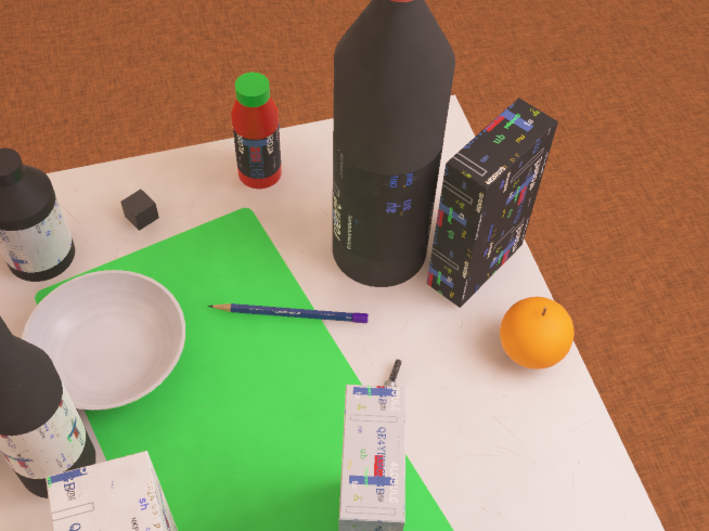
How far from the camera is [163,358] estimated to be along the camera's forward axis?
79.1 centimetres

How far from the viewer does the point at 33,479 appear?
699 mm

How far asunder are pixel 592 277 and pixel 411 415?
129.0 centimetres

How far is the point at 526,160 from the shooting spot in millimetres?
741

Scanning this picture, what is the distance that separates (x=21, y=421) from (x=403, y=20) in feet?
1.209

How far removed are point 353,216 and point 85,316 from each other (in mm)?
250

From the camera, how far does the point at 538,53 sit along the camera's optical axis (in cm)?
237.2

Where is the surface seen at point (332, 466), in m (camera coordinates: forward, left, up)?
(0.750, 0.018, -0.161)

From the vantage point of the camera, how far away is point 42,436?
0.650m

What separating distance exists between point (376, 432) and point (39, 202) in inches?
14.51

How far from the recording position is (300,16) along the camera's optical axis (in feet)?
7.962

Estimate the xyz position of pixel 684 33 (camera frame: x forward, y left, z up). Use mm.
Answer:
(2430, -847, 596)

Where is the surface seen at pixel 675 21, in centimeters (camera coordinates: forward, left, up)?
(245.5, -83.3, 63.3)

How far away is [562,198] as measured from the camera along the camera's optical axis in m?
2.104

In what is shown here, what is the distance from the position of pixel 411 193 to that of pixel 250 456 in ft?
0.809

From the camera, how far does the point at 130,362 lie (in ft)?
2.609

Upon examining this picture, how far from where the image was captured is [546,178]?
213.7cm
